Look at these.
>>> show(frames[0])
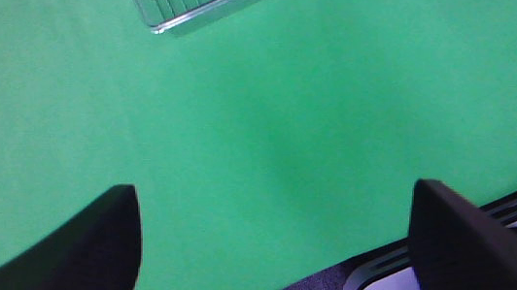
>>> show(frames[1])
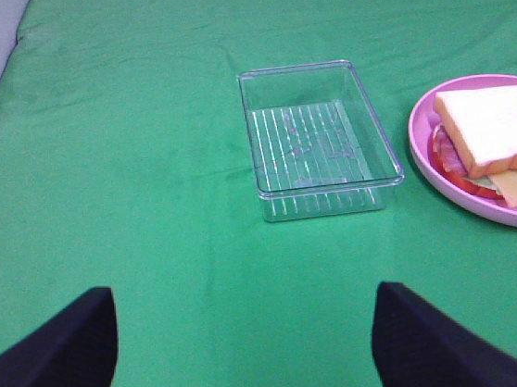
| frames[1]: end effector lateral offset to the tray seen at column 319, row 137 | right 3.7in |
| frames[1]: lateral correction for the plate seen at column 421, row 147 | right |
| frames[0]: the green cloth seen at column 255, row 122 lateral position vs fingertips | left 0.4in |
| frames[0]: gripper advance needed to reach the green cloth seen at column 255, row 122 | 9.4in |
